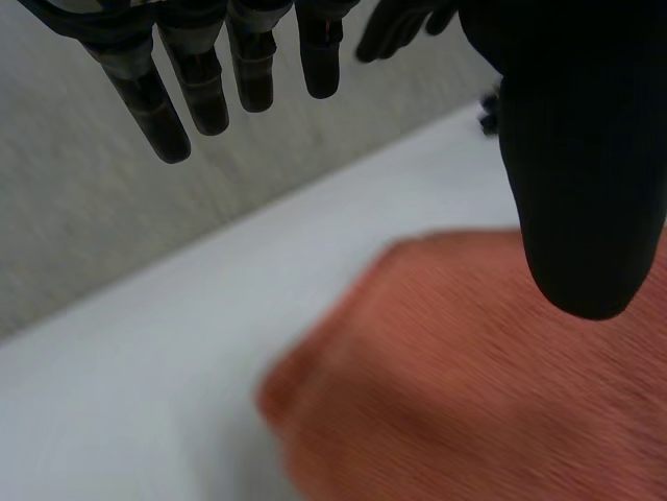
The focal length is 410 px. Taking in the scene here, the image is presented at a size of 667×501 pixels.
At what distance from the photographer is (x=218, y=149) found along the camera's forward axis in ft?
2.14

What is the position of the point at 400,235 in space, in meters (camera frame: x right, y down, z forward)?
(0.068, -0.019, 0.421)

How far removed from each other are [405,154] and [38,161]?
1.781ft

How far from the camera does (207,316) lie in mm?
401

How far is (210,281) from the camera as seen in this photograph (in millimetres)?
487

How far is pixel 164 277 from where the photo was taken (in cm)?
56.1

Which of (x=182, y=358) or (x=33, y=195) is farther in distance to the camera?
(x=33, y=195)

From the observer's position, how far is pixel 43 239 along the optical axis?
1.809 ft

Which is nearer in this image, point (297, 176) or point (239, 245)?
point (239, 245)

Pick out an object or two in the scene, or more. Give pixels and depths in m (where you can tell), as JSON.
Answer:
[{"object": "orange cloth", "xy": [469, 387]}, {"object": "white table", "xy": [157, 365], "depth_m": 0.348}]

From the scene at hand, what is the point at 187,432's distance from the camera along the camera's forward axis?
0.26m

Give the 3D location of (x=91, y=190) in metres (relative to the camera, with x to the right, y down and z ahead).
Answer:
(-0.341, -0.089, 0.570)

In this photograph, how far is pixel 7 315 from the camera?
1.798 ft

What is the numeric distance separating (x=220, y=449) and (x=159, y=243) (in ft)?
1.51

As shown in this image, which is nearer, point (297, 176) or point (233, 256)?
point (233, 256)

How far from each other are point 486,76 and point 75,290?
3.018 ft

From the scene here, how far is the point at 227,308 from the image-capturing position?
40.2cm

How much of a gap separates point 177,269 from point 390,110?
0.51 meters
